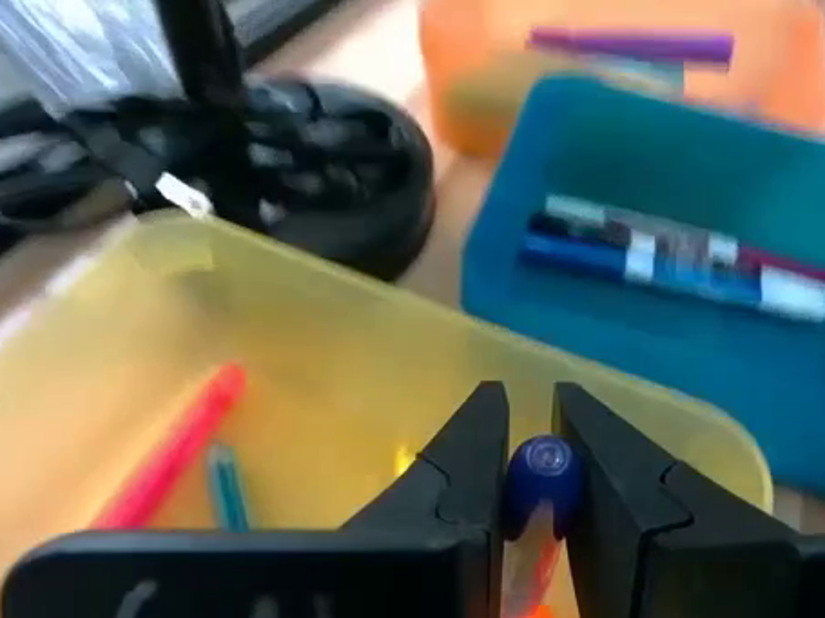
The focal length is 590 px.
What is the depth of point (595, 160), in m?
0.265
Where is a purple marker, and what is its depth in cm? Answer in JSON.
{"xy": [651, 46], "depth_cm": 33.4}
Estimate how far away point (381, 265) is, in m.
0.236
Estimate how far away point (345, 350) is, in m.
0.192
